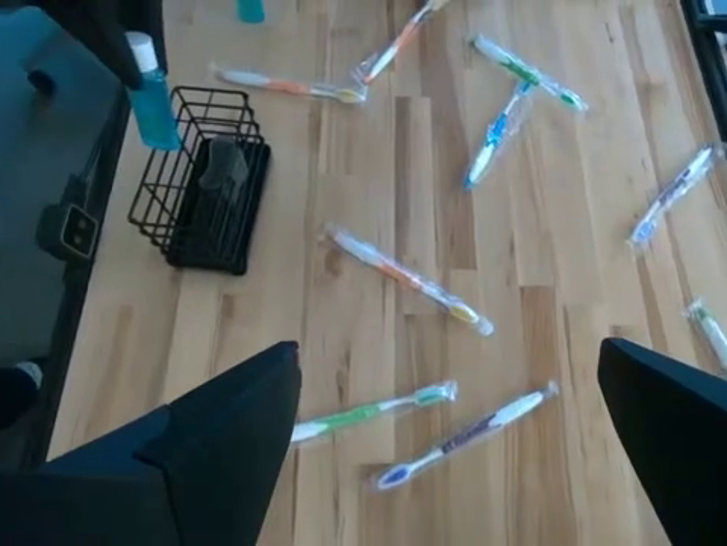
Relative to the camera, the teal tube at x=153, y=105 sits at a depth of 0.40 meters.
A string stretched from the spot at pixel x=394, y=181 to the teal tube at x=153, y=105 would measure 0.26 meters.
Looking through the camera, the spot at pixel x=394, y=181 is about 0.56 meters away.
The z-distance from the camera to the spot at pixel x=180, y=524 is 0.06 meters.
The spot at pixel x=397, y=475 appears at a camera distance of 0.44 meters.
The spot at pixel x=205, y=264 lies at roughly 0.52 meters from the camera.
In this image, the spot at pixel x=40, y=276 is behind the spot at pixel x=482, y=384 by roughly 1.00 meters.
